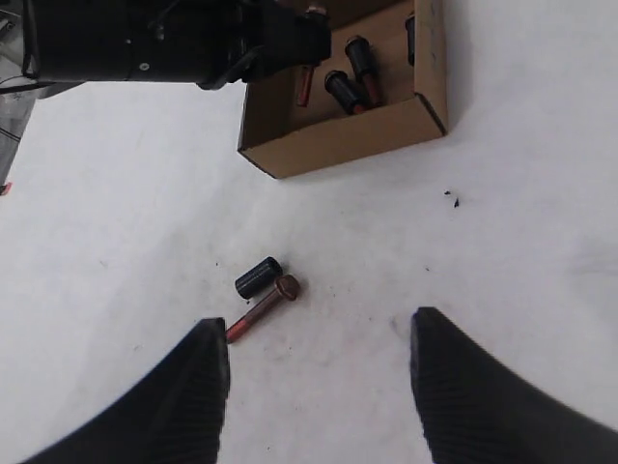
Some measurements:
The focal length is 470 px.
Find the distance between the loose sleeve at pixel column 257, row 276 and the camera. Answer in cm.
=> 34.3
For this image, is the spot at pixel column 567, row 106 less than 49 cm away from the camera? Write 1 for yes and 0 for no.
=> 1
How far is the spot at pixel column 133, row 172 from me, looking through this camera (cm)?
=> 51.4
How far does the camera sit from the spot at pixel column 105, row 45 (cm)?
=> 23.8
